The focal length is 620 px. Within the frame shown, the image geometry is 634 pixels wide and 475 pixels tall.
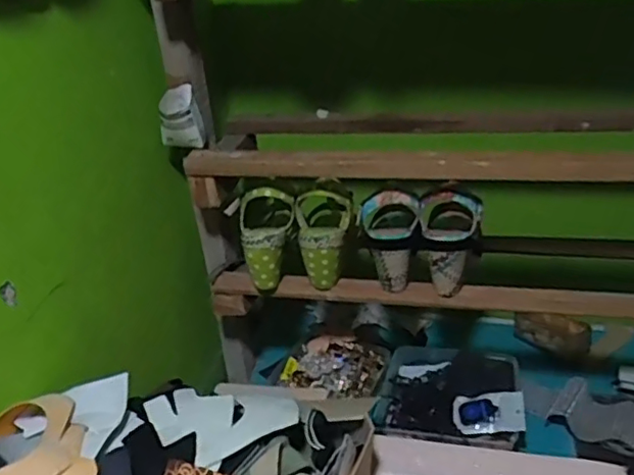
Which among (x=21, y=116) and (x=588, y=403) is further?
(x=588, y=403)

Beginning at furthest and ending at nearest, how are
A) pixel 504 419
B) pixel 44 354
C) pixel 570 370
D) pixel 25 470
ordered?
1. pixel 570 370
2. pixel 504 419
3. pixel 44 354
4. pixel 25 470

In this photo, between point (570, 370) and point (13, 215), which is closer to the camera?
point (13, 215)

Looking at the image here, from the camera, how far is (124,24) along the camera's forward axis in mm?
806

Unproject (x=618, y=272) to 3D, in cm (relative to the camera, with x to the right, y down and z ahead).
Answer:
(48.6, 5.7, 99.7)

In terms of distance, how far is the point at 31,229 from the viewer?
648 mm

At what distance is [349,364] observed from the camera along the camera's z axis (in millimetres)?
1014

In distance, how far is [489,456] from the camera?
0.73 metres

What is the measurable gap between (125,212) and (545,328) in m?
0.73

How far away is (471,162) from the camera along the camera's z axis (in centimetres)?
76.1

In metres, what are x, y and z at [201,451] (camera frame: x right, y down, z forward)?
(-0.111, 0.206, 0.599)

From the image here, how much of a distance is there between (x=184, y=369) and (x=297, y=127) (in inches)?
16.93

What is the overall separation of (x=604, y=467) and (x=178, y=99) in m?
0.71

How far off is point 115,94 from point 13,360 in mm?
352

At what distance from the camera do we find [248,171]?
846mm

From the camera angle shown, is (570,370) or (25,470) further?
(570,370)

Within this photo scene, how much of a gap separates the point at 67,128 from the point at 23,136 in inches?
2.91

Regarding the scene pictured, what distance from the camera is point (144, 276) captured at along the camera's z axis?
3.076 feet

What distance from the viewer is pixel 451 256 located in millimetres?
808

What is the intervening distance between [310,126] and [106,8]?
33.0cm

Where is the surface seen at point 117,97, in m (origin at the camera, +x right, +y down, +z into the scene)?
(-0.257, -0.181, 0.805)

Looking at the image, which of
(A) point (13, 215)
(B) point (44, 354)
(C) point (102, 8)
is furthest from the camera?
(C) point (102, 8)

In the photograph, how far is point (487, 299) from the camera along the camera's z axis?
0.84 metres
